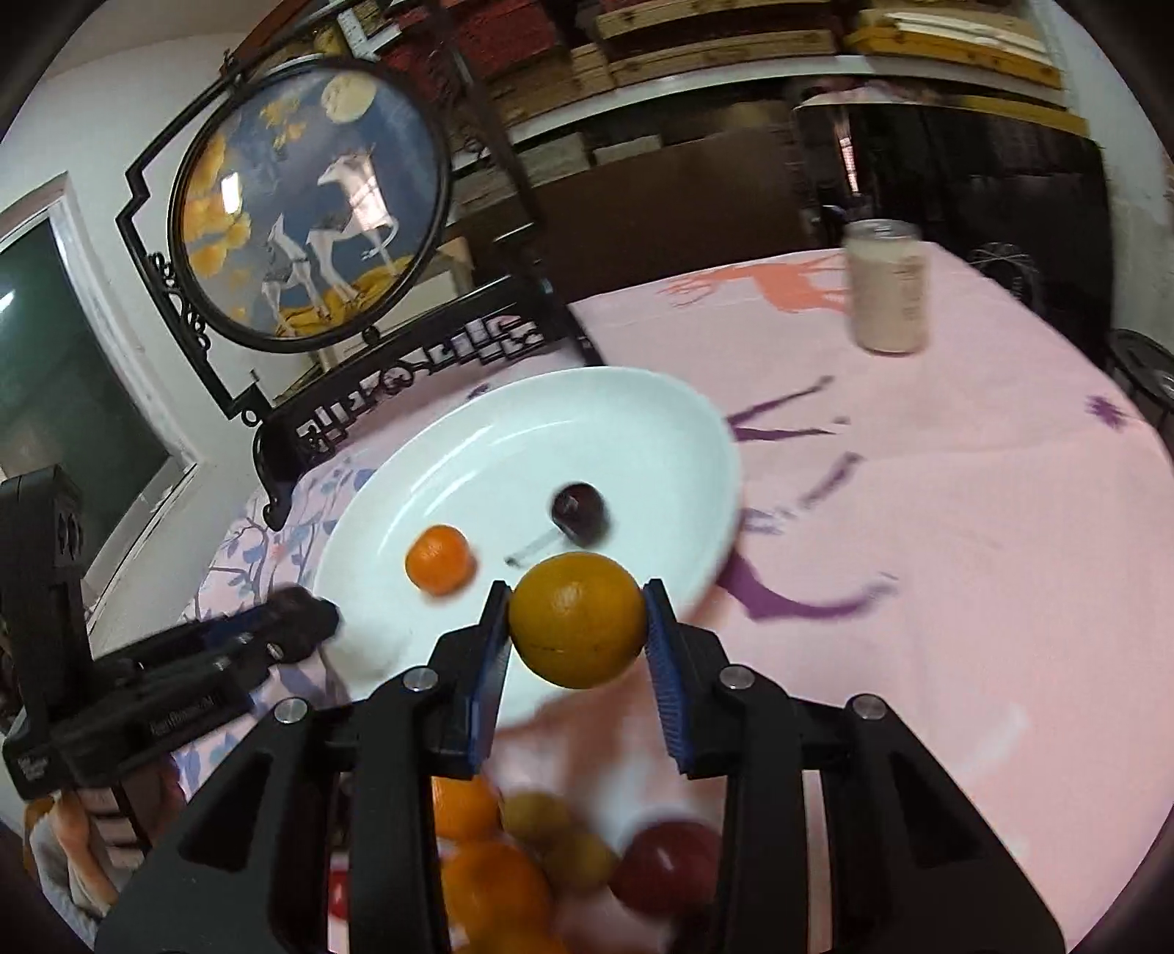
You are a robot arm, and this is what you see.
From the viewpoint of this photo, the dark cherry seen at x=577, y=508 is 21.9 cm away.
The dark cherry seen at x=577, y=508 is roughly 3.2 cm across.
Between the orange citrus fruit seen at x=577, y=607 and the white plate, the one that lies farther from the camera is the white plate.
